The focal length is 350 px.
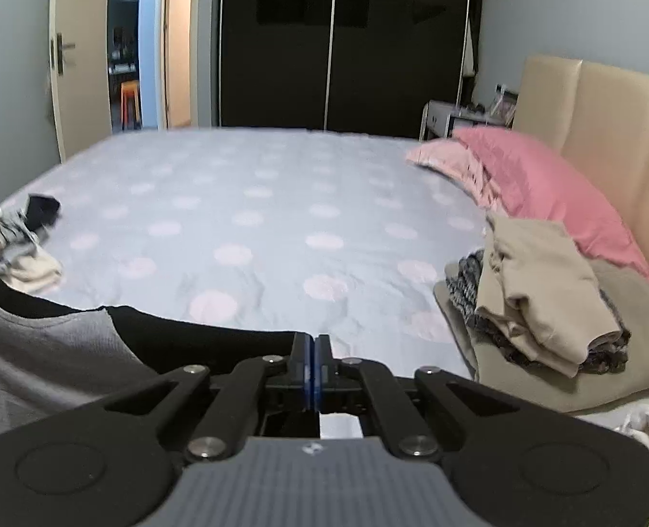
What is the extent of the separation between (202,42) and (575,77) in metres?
2.19

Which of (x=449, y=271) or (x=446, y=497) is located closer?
(x=446, y=497)

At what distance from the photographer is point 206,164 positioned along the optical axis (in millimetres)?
1052

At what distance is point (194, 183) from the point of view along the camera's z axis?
0.91 m

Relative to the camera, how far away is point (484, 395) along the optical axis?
7.4 centimetres

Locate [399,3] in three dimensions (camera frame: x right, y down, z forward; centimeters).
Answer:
(51.4, -172.7, 187.8)

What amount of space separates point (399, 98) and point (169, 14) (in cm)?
263.2

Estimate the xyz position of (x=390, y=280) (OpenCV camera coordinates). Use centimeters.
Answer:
(11.3, 2.9, 60.9)

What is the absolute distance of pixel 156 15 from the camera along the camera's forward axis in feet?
8.71

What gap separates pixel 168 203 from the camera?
79.4cm

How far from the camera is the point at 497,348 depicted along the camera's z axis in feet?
1.31

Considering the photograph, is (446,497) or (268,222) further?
(268,222)

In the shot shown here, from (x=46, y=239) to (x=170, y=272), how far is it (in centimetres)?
36.3

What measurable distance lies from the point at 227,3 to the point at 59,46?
1139mm

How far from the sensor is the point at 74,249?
1.955ft

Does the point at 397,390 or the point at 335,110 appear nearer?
the point at 397,390

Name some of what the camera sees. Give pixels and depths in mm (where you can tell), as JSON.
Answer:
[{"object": "dark wardrobe", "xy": [335, 30], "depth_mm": 2000}, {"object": "grey shirt", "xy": [32, 356]}, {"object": "pink pillow", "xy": [537, 183], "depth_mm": 738}]

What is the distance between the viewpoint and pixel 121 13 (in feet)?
9.29
